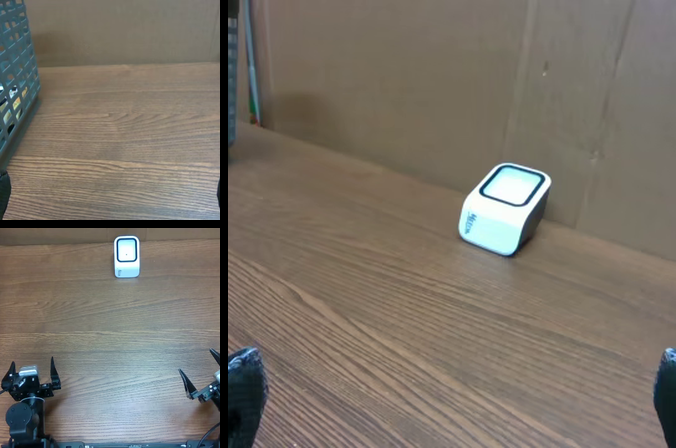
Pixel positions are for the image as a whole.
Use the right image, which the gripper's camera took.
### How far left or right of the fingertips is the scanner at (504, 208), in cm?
5.7 to the right

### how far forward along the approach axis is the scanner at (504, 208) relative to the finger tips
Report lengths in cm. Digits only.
41.5

